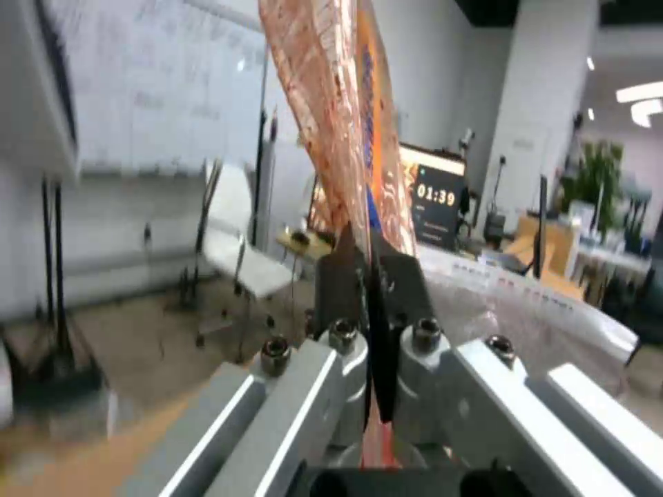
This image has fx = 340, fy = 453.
Operator: What is the range offset of the spot at (268, 282) behind the spot at (47, 431), in feet?
Robot: 3 feet.
Operator: Does the spot at (467, 297) or the spot at (199, 123) sit farther from the camera?
Robot: The spot at (199, 123).
Operator: Please determine how far apart the spot at (467, 297) and the spot at (47, 431) are. [feet]
Robot: 6 feet.
Operator: what is distance of the spot at (36, 377) to the camera
[feet]
Robot: 6 feet.
Operator: Looking at this photo, what's the depth of the spot at (98, 79), in feet?
Robot: 7 feet.
Operator: Depth to the spot at (570, 76), please. [feet]
Robot: 15 feet.
Operator: In the actual world, the spot at (36, 377) is how far from the spot at (199, 123), in feet?
Robot: 6 feet.
Operator: I'd like to know the distance between the spot at (570, 76) and the spot at (98, 79). [feet]
Robot: 17 feet.
